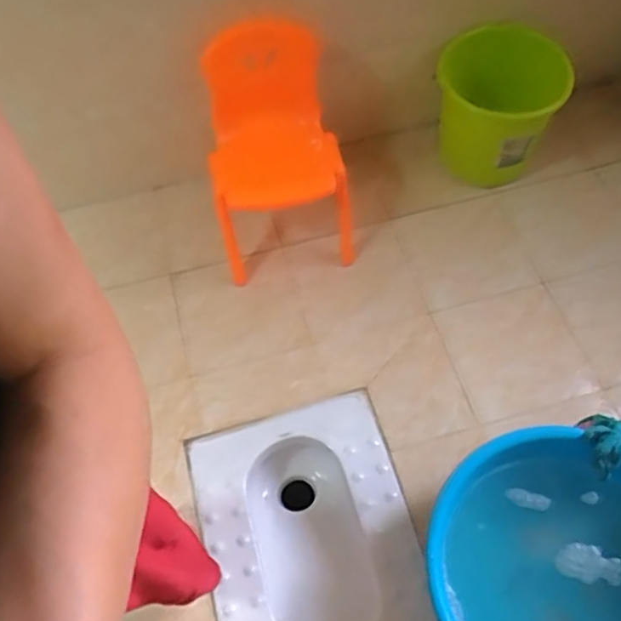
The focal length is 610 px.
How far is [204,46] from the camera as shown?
4.275 feet

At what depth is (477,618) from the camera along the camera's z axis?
3.557ft

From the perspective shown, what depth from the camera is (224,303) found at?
1.54 meters

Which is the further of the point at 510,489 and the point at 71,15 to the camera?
the point at 71,15

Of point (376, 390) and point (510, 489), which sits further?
point (376, 390)

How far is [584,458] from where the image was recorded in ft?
3.69

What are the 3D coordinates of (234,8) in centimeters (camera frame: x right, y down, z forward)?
(-15.6, -62.1, 125.5)

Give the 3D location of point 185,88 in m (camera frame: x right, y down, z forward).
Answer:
(-0.279, -0.496, 1.366)

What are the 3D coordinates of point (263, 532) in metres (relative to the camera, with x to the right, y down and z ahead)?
(-0.103, 0.485, 1.338)

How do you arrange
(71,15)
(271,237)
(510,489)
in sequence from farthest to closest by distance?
(271,237)
(71,15)
(510,489)

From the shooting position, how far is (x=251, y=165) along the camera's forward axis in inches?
55.52

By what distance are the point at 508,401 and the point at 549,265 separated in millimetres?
431

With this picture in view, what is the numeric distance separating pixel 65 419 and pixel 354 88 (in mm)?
1412

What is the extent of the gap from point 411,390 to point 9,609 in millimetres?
1201

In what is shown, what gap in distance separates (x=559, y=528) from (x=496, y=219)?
0.81 meters

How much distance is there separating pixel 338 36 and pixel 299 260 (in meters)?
0.55

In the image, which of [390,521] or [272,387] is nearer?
[390,521]

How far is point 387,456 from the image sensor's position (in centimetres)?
132.7

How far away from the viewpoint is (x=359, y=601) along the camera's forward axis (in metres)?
1.22

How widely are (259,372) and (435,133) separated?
758mm

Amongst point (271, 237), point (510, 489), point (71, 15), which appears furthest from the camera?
point (271, 237)

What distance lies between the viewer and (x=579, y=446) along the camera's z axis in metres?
1.13

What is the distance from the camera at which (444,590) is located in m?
1.05
